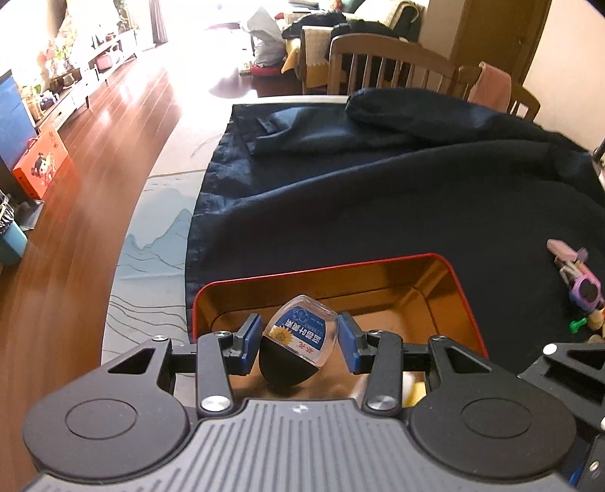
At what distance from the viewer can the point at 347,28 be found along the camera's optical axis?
1287 millimetres

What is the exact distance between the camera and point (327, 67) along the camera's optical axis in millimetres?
1537

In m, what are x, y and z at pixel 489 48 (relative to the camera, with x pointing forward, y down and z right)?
(1.430, -1.652, 1.535)

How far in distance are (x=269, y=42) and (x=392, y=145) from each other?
2123 millimetres

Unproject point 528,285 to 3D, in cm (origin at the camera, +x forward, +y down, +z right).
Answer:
(25.2, 3.8, 27.0)

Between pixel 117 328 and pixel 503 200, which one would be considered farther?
pixel 503 200

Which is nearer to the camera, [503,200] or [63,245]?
[503,200]

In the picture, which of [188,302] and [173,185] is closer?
[188,302]

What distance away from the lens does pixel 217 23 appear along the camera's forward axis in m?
2.119

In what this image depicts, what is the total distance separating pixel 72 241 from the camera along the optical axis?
1.140m

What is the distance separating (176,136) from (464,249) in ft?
1.338

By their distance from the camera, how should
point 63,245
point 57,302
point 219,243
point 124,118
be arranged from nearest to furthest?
point 219,243, point 57,302, point 63,245, point 124,118

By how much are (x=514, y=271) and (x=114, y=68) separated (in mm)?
3763

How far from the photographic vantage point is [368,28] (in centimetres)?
128.7

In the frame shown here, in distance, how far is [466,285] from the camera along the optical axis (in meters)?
0.250

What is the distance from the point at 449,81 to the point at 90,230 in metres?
1.745

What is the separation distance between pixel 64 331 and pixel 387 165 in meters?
1.338

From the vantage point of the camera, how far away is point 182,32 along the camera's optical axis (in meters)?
2.930

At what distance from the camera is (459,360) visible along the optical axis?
7.9 cm

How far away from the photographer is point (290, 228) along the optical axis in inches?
10.40

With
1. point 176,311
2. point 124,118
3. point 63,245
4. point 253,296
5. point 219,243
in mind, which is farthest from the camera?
point 124,118

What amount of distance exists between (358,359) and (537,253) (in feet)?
1.138

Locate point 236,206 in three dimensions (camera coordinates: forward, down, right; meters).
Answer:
(0.260, -0.044, -0.059)
